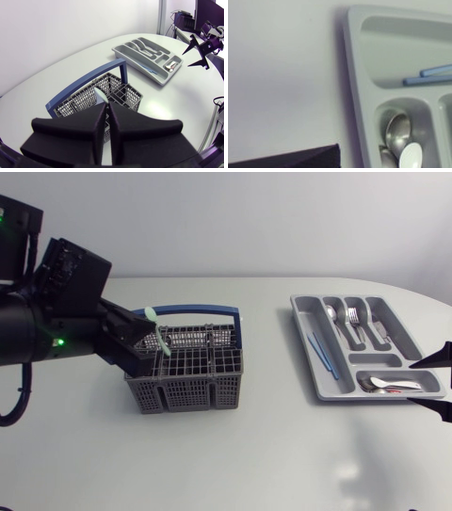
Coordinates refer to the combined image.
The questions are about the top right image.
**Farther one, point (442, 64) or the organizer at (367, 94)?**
point (442, 64)

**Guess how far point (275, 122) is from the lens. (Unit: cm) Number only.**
20.4

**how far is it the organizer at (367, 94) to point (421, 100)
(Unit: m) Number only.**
0.052

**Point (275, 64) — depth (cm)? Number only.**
21.7

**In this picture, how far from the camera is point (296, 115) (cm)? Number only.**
21.3

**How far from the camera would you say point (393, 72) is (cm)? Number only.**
26.2

